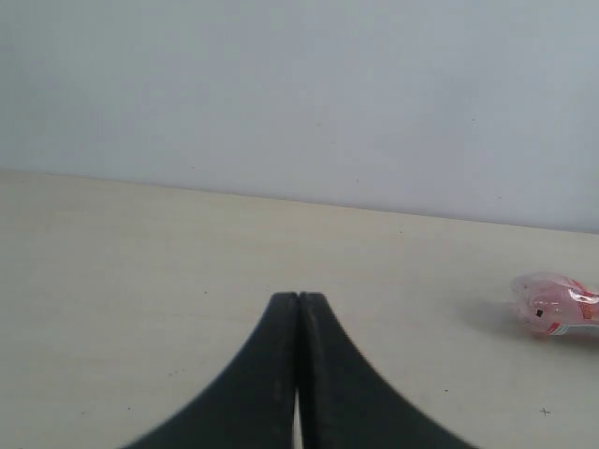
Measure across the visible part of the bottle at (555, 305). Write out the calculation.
Actual size: about 6.5 cm
Endpoints: (555, 273), (555, 335)
Apparent size = 335 - 273 = 62 px
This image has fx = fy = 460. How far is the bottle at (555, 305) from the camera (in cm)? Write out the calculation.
Distance = focal length * actual size / apparent size = 460 * 6.5 / 62 = 48.2 cm
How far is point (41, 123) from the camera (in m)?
0.616
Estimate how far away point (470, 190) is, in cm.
75.4
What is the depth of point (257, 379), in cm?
7.7
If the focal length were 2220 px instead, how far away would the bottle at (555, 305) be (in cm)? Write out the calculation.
Distance = focal length * actual size / apparent size = 2220 * 6.5 / 62 = 232.7 cm
